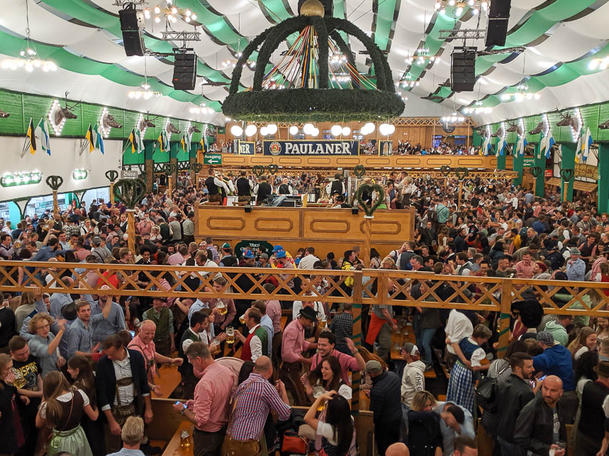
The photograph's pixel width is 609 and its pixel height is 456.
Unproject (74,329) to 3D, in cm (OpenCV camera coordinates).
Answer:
(-226, 100, 522)

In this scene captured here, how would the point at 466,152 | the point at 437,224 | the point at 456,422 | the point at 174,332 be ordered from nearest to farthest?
the point at 456,422 < the point at 174,332 < the point at 437,224 < the point at 466,152

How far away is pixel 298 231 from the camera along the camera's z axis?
39.5 ft

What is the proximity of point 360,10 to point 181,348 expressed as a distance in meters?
15.3

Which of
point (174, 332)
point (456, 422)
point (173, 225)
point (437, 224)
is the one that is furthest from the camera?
point (437, 224)

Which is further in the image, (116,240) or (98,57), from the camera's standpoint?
(98,57)

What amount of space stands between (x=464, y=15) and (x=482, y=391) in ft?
38.3

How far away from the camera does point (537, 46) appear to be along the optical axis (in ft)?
49.3

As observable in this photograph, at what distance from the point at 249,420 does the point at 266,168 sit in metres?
19.7

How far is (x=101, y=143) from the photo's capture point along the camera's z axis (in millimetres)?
20153

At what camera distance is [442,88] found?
90.8 ft

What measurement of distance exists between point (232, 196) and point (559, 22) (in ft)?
28.9

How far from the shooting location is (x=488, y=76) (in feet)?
69.1

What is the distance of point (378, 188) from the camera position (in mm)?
8906

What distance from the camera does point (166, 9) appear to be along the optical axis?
10.7m

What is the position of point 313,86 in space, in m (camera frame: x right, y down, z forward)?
(0.05, -0.82, 3.15)

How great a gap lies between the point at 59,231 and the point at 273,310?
6739 millimetres

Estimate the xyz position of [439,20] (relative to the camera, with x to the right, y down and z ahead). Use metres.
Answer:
(3.89, -5.99, 15.79)

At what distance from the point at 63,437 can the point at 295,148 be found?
689 inches

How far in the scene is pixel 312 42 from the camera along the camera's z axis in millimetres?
3127

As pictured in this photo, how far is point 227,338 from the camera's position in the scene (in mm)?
5408

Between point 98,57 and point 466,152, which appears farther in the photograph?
point 466,152
